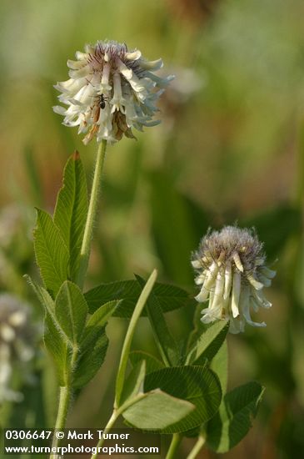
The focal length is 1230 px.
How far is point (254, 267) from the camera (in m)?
0.300
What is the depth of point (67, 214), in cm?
31.4
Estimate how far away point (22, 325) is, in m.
0.356
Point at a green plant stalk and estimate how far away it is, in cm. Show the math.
Pixel: (92, 214)
Endpoints: (80, 287), (103, 140)
Apparent size = √((103 − 80)² + (287 − 140)²) = 149 px
Actual size ≈ 3.6 cm
Depth = focal length × actual size / apparent size = 1230 × 3.6 / 149 = 29.7 cm
